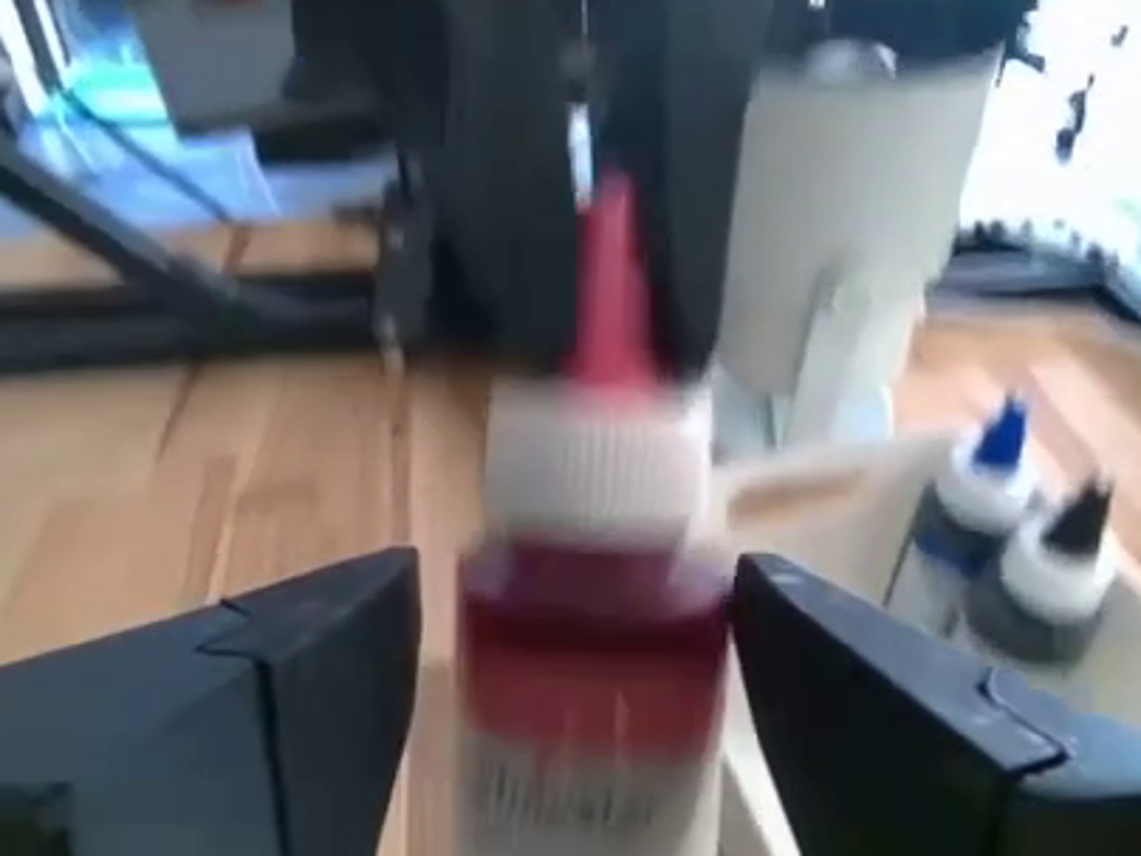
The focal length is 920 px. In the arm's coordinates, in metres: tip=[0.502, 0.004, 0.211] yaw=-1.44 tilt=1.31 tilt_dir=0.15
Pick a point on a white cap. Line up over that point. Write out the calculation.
White cap: at (591, 459)
Spot straight below the gripper: (591, 587)
Gap right in the picture ≈ 0.001 m
Gap up in the picture ≈ 0.004 m
Picture right, in the arm's axes = (cos(yaw), sin(yaw)) = (cos(-1.44), sin(-1.44)) = (0.130, -0.991)
Picture up, in the arm's axes = (-sin(yaw), cos(yaw)) = (0.991, 0.130)
Move = gap right × picture right + gap up × picture up = 0.001 × (0.130, -0.991) + 0.004 × (0.991, 0.130) = (0.004, 0.000) m
Goal = tip + move = (0.502, 0.004) + (0.004, 0.000) = (0.506, 0.004) m
Length of the move = √(0.004² + 0.000²) = 0.004 m
Lined up to begin with (within 0.02 m)? 0.004 < 0.02, so yes
